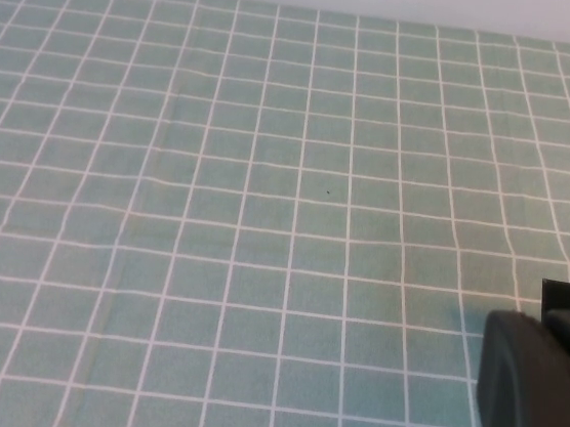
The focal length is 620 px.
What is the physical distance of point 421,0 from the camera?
73.0 cm

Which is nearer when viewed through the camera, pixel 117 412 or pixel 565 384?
pixel 565 384

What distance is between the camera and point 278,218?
0.55 m

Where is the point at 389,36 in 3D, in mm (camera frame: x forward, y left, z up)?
(722, -121, 206)

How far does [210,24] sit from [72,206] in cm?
29.2

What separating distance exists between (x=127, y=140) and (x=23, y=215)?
0.12 metres

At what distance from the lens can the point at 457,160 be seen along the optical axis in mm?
603

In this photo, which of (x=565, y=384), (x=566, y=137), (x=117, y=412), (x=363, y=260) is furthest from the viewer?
(x=566, y=137)

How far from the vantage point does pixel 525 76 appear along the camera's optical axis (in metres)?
0.69

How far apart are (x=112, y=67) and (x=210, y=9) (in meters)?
0.15

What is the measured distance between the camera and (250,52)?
27.30 inches

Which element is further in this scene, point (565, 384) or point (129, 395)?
point (129, 395)

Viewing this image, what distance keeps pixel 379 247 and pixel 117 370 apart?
235mm

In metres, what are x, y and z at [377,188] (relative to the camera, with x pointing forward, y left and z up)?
(0.575, -0.087, 0.023)

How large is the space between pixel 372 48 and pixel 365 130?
134 millimetres

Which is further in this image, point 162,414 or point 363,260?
point 363,260

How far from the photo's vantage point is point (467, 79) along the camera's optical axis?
681mm

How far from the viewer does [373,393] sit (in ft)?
1.47

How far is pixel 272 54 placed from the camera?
0.69m

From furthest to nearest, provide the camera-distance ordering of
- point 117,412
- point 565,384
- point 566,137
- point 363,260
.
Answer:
1. point 566,137
2. point 363,260
3. point 117,412
4. point 565,384

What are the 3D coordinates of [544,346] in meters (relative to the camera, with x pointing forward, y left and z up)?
(0.094, -0.040, -0.020)

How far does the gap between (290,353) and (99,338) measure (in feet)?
0.47

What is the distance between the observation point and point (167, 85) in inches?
25.73
